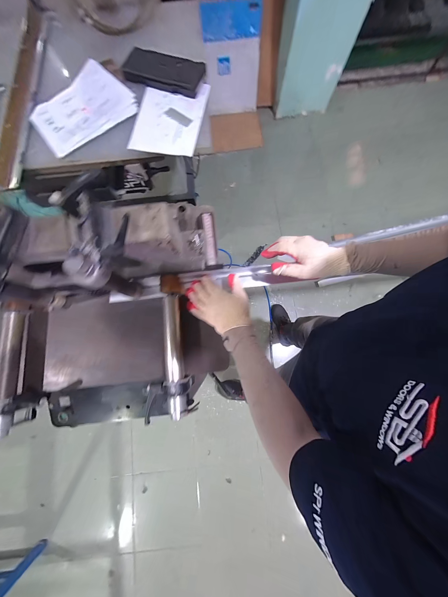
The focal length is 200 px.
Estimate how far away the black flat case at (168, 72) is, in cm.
65.3
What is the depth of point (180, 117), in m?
0.635
